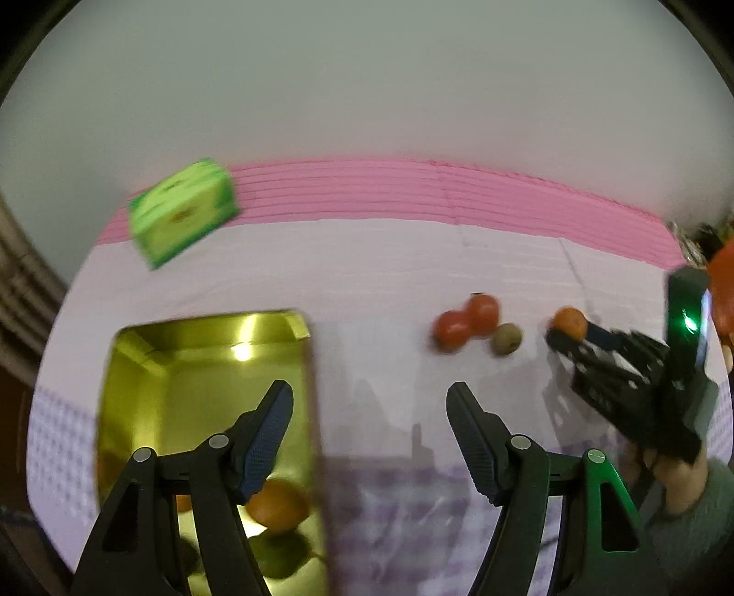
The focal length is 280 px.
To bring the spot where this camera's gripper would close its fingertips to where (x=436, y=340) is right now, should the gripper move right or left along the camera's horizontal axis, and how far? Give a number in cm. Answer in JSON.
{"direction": "right", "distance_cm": 5.4}

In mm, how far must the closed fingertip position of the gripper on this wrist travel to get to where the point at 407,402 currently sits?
79

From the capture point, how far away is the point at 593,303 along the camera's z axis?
250 millimetres

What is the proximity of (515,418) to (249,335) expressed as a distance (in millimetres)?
215

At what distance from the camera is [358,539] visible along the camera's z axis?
14.2 centimetres

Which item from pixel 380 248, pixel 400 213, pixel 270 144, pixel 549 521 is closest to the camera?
pixel 549 521

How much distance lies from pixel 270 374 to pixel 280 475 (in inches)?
3.00

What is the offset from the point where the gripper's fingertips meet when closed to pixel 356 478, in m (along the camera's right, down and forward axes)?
(-0.008, 0.078, 0.035)

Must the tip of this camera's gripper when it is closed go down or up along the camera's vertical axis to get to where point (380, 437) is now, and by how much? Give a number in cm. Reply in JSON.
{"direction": "down", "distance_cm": 5.3}

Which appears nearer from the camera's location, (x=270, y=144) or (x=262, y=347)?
(x=262, y=347)

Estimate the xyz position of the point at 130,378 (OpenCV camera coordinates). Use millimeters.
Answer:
(-205, 58, 172)

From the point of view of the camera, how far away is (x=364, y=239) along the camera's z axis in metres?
0.283

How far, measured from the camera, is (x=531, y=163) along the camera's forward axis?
0.364 m

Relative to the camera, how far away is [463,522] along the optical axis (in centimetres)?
14.7

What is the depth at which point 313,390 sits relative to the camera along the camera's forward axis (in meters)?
0.199

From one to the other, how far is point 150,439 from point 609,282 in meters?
0.528

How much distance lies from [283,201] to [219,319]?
0.200 metres

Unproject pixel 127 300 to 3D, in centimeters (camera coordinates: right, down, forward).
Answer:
(-27.7, -1.1, 23.6)

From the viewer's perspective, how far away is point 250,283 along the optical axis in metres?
0.251

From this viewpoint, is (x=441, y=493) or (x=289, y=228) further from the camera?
(x=289, y=228)

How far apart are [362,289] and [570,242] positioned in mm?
292

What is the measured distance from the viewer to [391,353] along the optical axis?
0.712 ft

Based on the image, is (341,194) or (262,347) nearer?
(262,347)

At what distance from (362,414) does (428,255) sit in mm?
166

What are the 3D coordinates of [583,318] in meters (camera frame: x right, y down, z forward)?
(0.194, 0.007, 0.202)

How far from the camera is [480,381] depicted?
8.09 inches

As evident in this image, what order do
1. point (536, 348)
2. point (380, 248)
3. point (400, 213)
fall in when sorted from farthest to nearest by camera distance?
point (400, 213) > point (380, 248) > point (536, 348)
